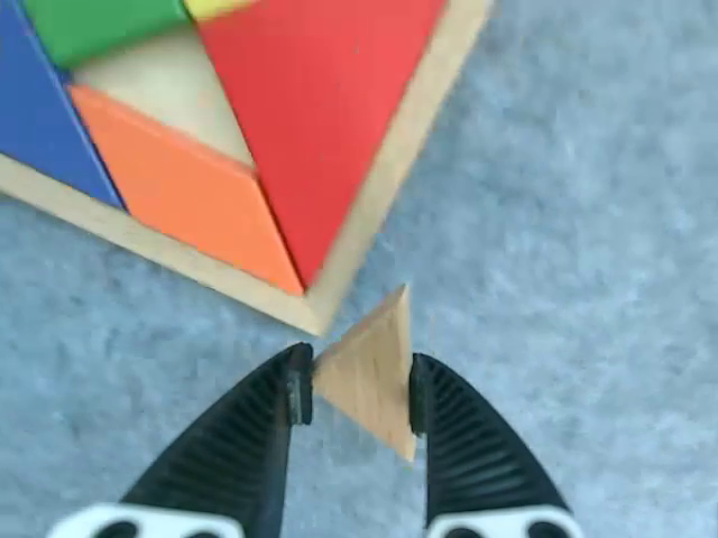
For my depth test, please say which of the point at <302, 70> and the point at <238, 340> is the farther object. the point at <238, 340>
what is distance of the tray at pixel <381, 168> to the camera
Don't use digits. thirteen centimetres
Find which of the point at <396, 25> and the point at <655, 224> lies farther from the camera. the point at <655, 224>
Between the point at <264, 70> and the point at <570, 267>, which is at greater depth? the point at <570, 267>
Distance, the tray at pixel <381, 168> to the point at <264, 70>? Don't use digits. four centimetres
From where this photo was taken, how far away is the point at <511, 70>? Don't use digits. thirteen centimetres
I want to know how far the point at <511, 70> is from the point at <396, 25>. Don't use digits. three centimetres
